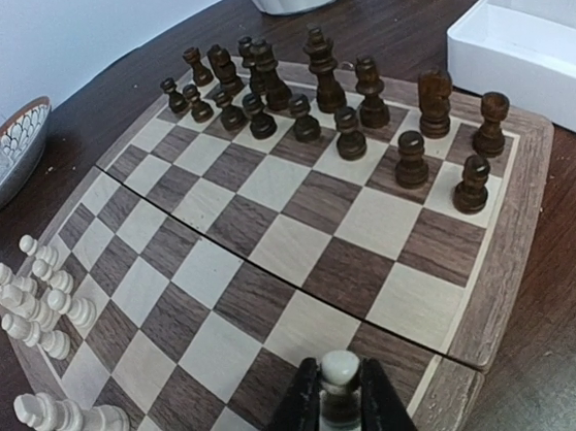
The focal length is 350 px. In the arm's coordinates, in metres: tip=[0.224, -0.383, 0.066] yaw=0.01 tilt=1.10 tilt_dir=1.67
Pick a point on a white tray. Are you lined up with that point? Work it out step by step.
White tray: at (561, 38)
Going straight down, the gripper lands at: (341, 373)
Offset right in the picture ≈ 0.170 m
Offset up in the picture ≈ 0.213 m
Picture right, in the arm's axes = (cos(yaw), sin(yaw)) = (cos(0.01), sin(0.01)) = (1.000, 0.010)
Picture up, in the arm's axes = (-sin(yaw), cos(yaw)) = (-0.010, 1.000)
Move = offset right × picture right + offset up × picture up = 0.170 × (1.000, 0.010) + 0.213 × (-0.010, 1.000) = (0.168, 0.215) m
Goal = tip + move = (0.224, -0.383) + (0.168, 0.215) = (0.392, -0.168) m
Distance to move = √(0.168² + 0.215²) = 0.273 m
Lined up (within 0.02 m)? 0.273 ≥ 0.02, so no
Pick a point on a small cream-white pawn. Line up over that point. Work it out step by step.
Small cream-white pawn: at (56, 342)
Going straight down, the gripper lands at: (341, 373)
Offset right in the picture ≈ -0.161 m
Offset up in the picture ≈ 0.003 m
Picture right, in the arm's axes = (cos(yaw), sin(yaw)) = (cos(0.01), sin(0.01)) = (1.000, 0.010)
Picture up, in the arm's axes = (-sin(yaw), cos(yaw)) = (-0.010, 1.000)
Move = offset right × picture right + offset up × picture up = -0.161 × (1.000, 0.010) + 0.003 × (-0.010, 1.000) = (-0.161, 0.001) m
Goal = tip + move = (0.224, -0.383) + (-0.161, 0.001) = (0.063, -0.382) m
Distance to move = √((-0.161)² + 0.001²) = 0.161 m
Already lined up (within 0.02 m)? 0.161 ≥ 0.02, so no
